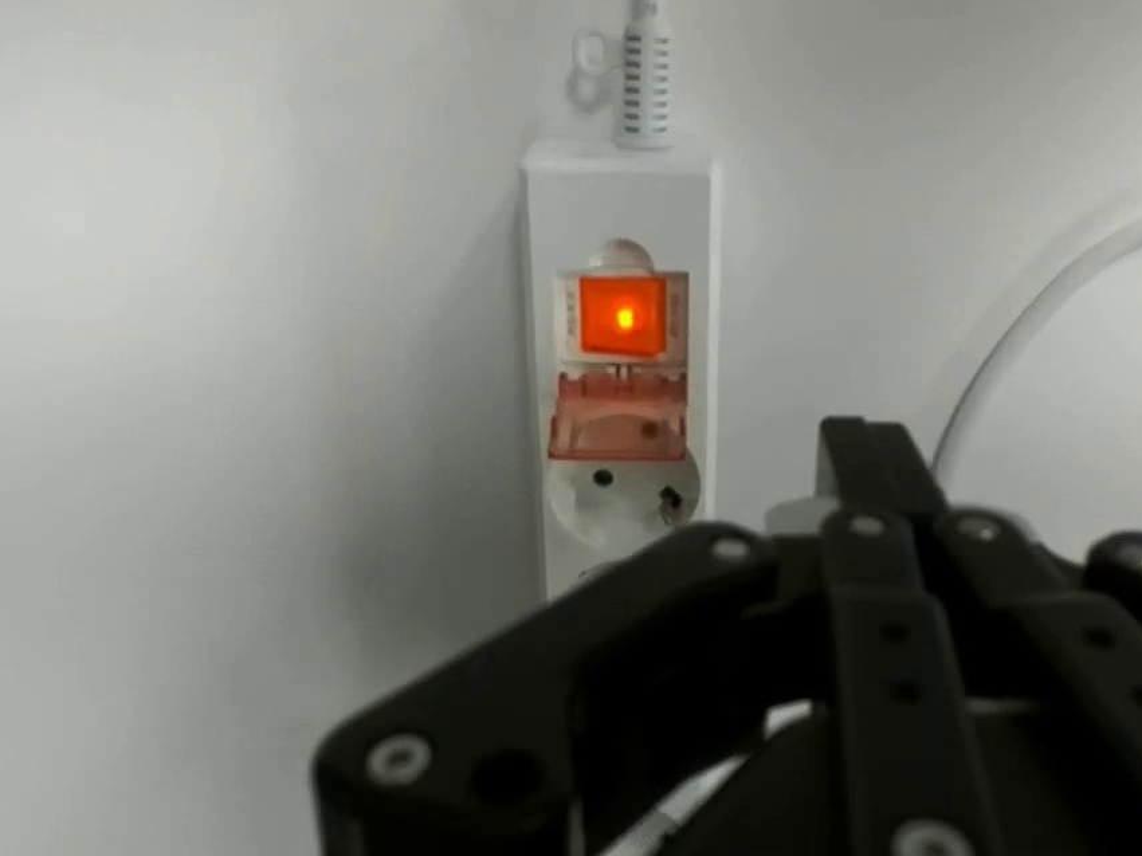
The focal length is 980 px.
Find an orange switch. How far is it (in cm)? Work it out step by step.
Position in the image: (623, 301)
Endpoints: (580, 317), (664, 317)
Apparent size = 664 - 580 = 84 px
Physical size ~ 2.2 cm
Depth = focal length * physical size / apparent size = 980 * 2.2 / 84 = 25.7 cm
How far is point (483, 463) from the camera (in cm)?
30.5
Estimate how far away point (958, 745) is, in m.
0.08
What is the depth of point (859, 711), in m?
0.09
